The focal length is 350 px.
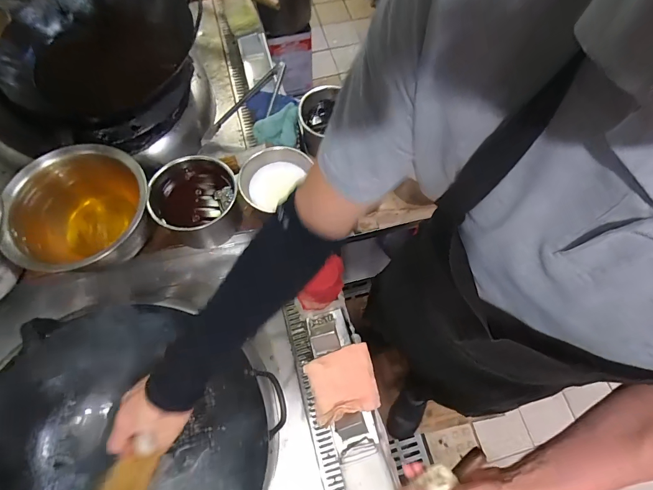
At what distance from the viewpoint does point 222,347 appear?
0.46 metres

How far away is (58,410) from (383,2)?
2.348 ft

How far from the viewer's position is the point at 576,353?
0.973 feet

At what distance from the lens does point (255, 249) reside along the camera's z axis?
0.44 m

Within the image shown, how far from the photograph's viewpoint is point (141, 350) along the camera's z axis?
23.43 inches

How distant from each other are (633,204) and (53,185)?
84.6 cm

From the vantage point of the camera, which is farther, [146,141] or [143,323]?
[146,141]

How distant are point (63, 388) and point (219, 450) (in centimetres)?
27.0

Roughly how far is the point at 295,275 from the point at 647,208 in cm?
35.0

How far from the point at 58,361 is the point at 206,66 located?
33.95 inches

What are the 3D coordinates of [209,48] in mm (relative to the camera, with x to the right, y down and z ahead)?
(-367, -620, 1097)

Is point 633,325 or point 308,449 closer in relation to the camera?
point 633,325

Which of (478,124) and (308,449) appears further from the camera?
(308,449)

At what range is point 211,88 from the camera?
0.98 metres

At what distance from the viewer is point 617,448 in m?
0.38

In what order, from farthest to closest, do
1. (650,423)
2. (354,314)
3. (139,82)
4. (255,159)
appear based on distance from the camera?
1. (354,314)
2. (139,82)
3. (255,159)
4. (650,423)

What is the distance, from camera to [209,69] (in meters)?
1.04

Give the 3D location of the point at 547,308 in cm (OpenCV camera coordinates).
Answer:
(18.9, 5.4, 29.7)

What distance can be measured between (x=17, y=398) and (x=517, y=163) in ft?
2.57

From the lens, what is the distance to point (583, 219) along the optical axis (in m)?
0.23

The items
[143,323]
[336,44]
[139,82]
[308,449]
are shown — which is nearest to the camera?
[143,323]

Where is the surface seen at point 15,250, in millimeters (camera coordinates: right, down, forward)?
(-528, 9, 591)

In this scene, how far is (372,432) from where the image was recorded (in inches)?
25.05
